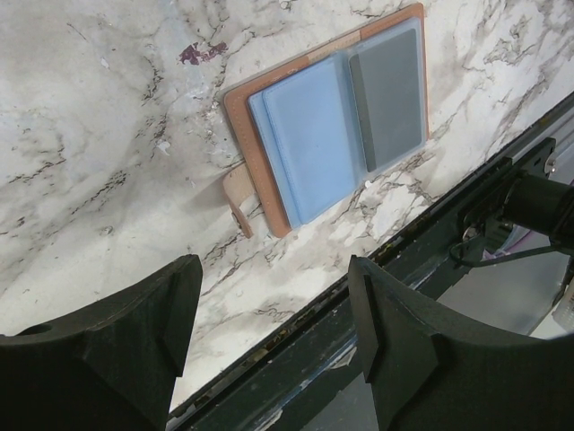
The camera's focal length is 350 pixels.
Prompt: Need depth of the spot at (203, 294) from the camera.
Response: 23.2 cm

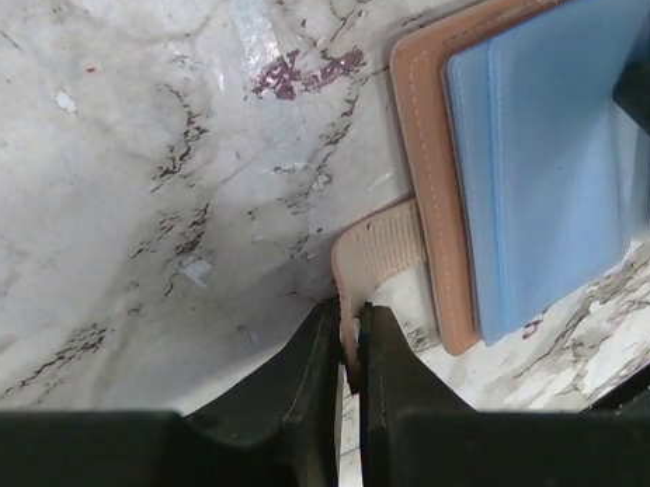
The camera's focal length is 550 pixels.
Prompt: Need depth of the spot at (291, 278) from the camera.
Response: 14.2 cm

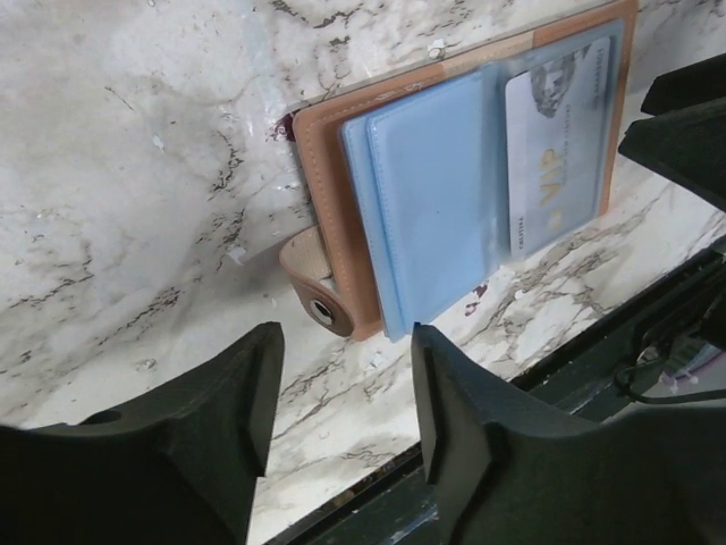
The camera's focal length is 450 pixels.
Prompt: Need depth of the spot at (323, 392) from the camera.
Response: 21.4 cm

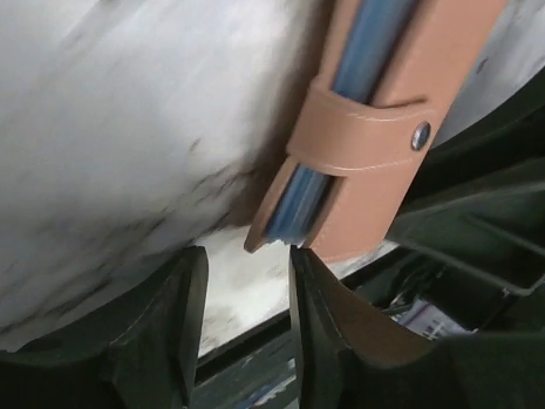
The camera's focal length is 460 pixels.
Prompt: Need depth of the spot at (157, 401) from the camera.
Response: 9.1 cm

